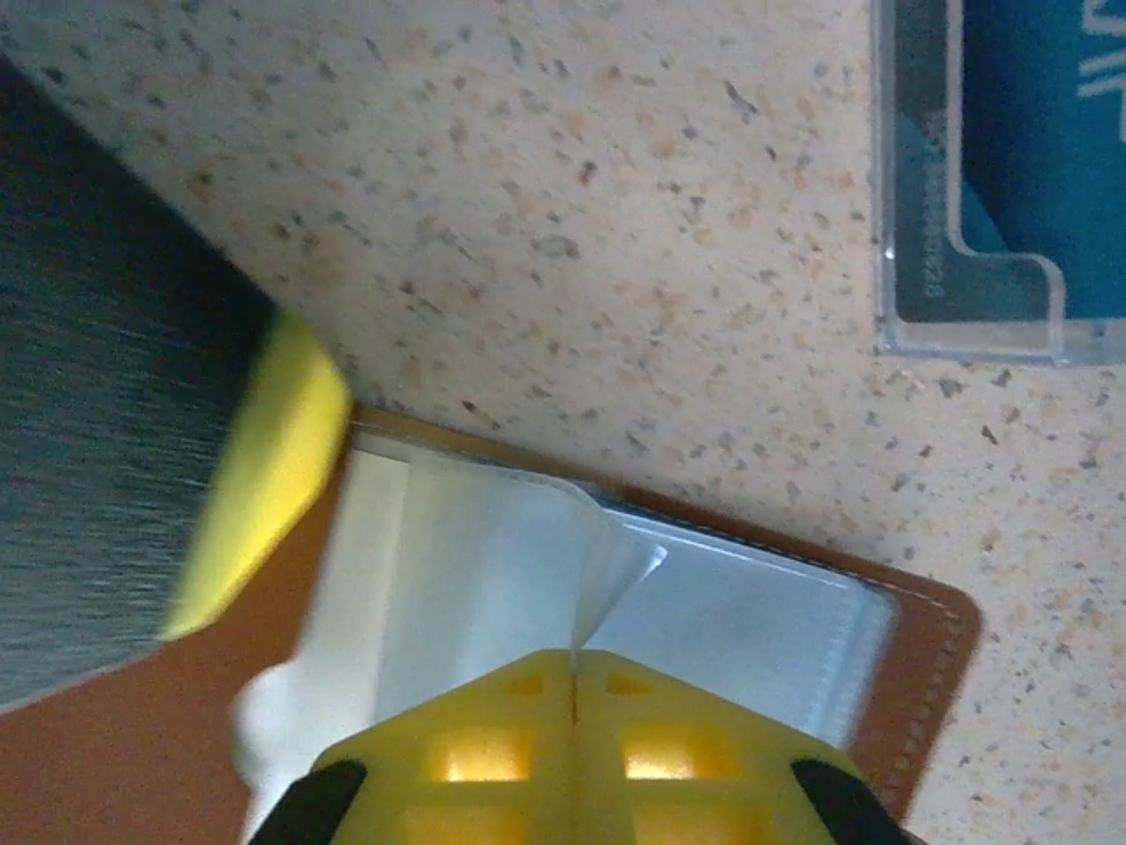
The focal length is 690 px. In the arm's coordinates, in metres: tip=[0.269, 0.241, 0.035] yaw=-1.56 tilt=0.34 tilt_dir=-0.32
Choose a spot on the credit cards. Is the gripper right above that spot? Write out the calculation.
Credit cards: at (1056, 124)
Spot straight below the gripper: (560, 621)
Gap right in the image ≈ 0.065 m
Gap up in the image ≈ 0.074 m
Image right, in the arm's axes = (cos(yaw), sin(yaw)) = (cos(-1.56), sin(-1.56)) = (0.011, -1.000)
Image up, in the arm's axes = (-sin(yaw), cos(yaw)) = (1.000, 0.011)
Move = gap right × image right + gap up × image up = 0.065 × (0.011, -1.000) + 0.074 × (1.000, 0.011) = (0.075, -0.064) m
Goal = tip + move = (0.269, 0.241) + (0.075, -0.064) = (0.344, 0.177) m
Length of the move = √(0.075² + (-0.064)²) = 0.099 m
Lined up (within 0.02 m)? 0.099 ≥ 0.02, so no
